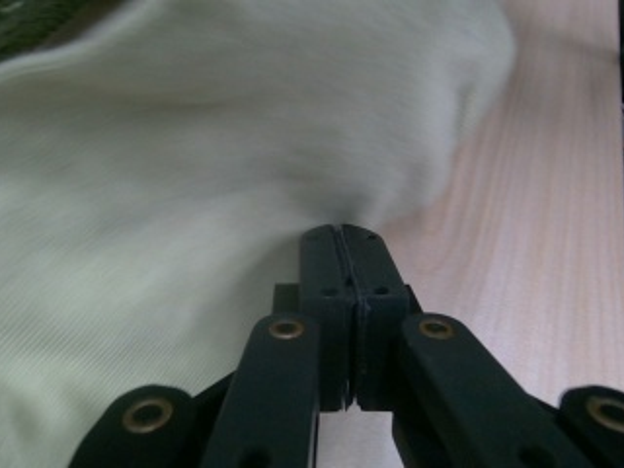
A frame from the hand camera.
Where along the depth axis is the spot at pixel (424,289), counting from the camera?
Answer: 12.1 cm
Which one's nearer, the spot at pixel (387,377) or the spot at pixel (238,190)?
Answer: the spot at pixel (387,377)
Tell me the distance from the viewpoint to the spot at pixel (601,166).
Answer: 17.0 cm
The spot at pixel (597,131) farther than the spot at pixel (260,195) by?
Answer: 7.0 cm
Please report the distance between the lens and the spot at pixel (597,156).
Answer: 17.2 cm
